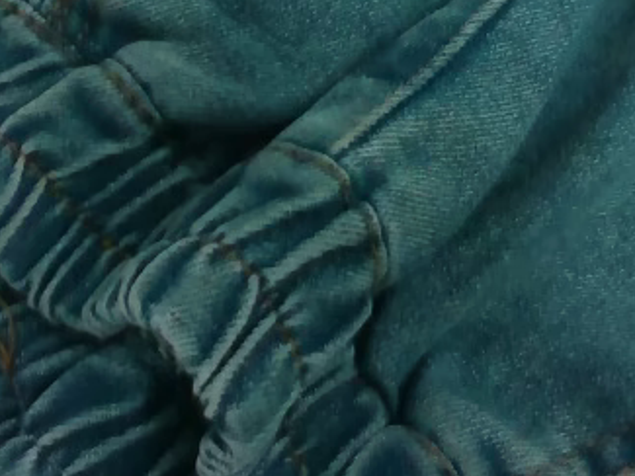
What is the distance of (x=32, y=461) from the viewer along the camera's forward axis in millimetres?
205

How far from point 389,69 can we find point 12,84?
7.5 centimetres

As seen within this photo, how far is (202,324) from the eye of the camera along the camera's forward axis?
0.205 metres

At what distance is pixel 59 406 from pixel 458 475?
7.3 cm

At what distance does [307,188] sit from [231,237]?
0.061 feet

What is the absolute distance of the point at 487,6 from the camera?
0.245m

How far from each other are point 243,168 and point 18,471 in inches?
2.72

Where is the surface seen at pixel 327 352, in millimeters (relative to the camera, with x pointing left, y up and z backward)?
(-2, -21, -219)

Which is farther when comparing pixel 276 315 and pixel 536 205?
pixel 536 205

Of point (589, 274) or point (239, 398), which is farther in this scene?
point (589, 274)

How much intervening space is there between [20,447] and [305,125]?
80mm

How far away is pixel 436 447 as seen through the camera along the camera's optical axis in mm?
224

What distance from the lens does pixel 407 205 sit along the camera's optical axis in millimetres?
230

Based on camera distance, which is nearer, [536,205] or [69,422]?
[69,422]

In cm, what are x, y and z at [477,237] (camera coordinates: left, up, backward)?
(-3.2, 0.0, -24.3)

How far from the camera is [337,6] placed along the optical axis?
0.826 feet

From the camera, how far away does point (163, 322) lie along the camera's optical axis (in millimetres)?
204

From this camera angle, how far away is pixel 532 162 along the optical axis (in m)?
0.251

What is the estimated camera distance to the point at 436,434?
22.5 centimetres

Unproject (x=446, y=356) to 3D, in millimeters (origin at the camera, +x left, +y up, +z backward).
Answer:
(-25, -23, -234)

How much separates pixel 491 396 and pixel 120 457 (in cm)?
7.2
